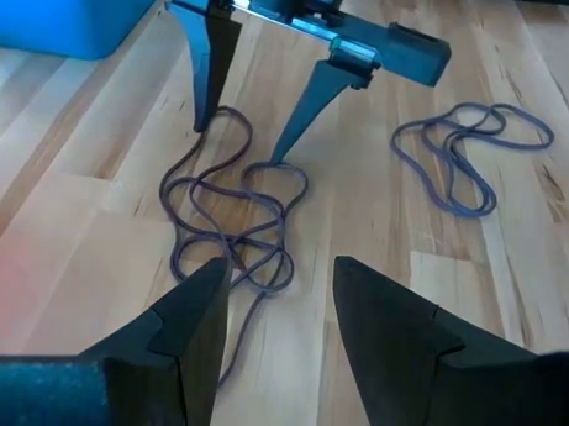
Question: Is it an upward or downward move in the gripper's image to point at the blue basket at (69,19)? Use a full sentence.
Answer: To line up on the blue basket at (69,19), the camera view shows the gripper should go up.

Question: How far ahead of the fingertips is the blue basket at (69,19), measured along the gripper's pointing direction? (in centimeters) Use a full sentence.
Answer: Along the tool axis, the blue basket at (69,19) sits beyond the tool tip by 22.4 centimeters.

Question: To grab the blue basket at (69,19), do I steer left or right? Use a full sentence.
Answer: The lateral correction needed for the blue basket at (69,19) is to the left.

